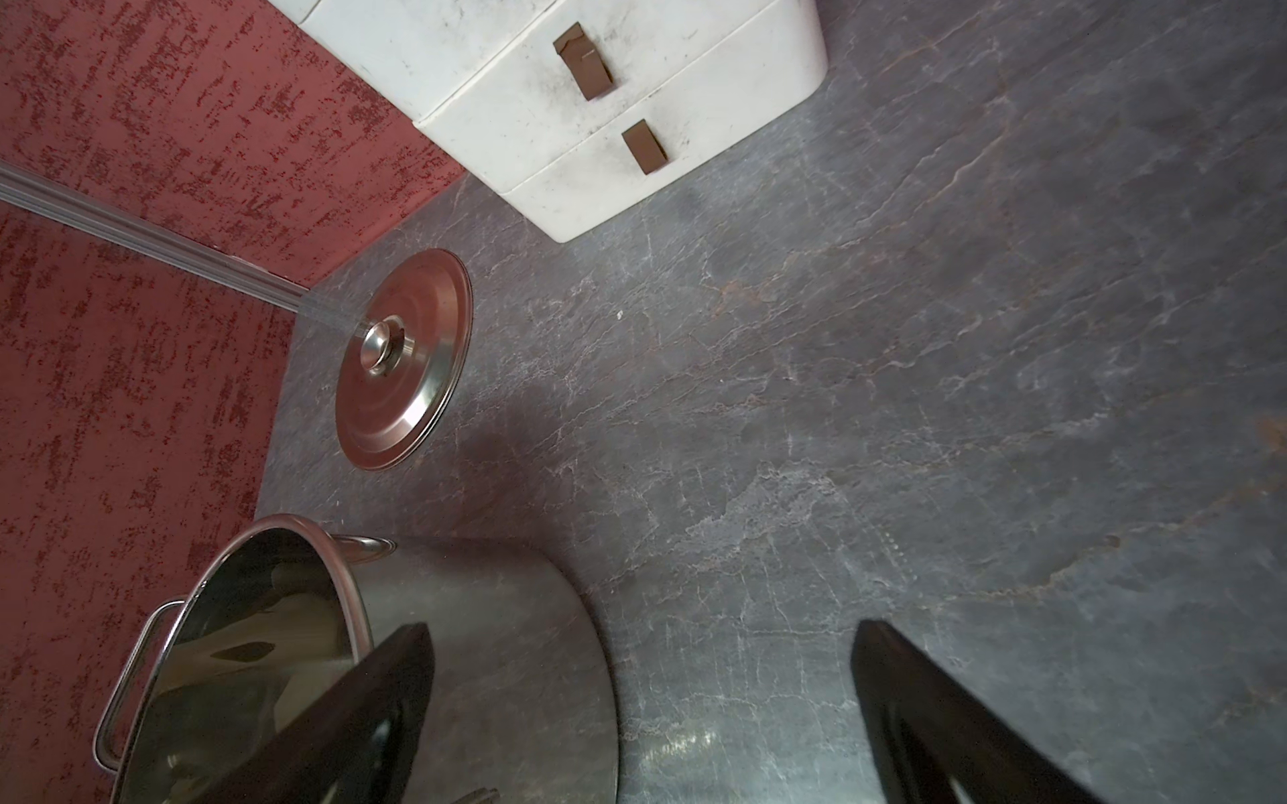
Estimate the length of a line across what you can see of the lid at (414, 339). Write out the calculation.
Real size ≈ 25.9 cm
Edge pixels: (353, 462), (456, 257)
Size in the image = √((456 − 353)² + (462 − 257)²) = 229 px
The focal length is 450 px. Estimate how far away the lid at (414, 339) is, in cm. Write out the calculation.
Depth = focal length × real size / size in the image = 450 × 25.9 / 229 = 50.9 cm
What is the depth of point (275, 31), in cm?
45.6
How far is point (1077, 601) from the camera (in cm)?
19.6
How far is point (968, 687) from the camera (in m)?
0.208
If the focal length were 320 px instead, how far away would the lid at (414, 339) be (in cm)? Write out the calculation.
Depth = focal length × real size / size in the image = 320 × 25.9 / 229 = 36.2 cm
